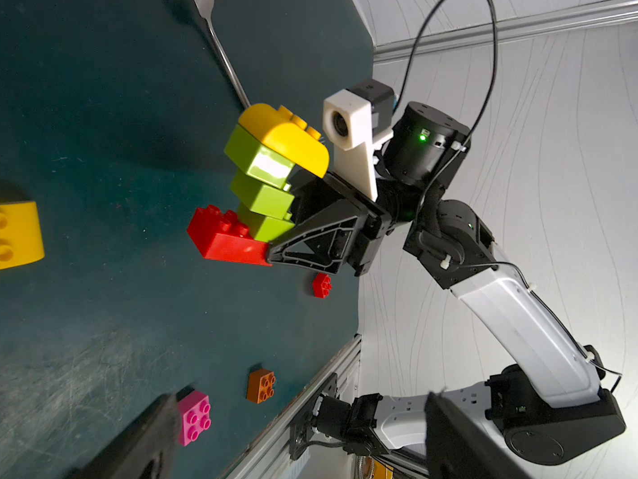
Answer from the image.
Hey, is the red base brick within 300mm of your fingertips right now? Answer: Yep
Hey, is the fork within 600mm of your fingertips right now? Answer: Yep
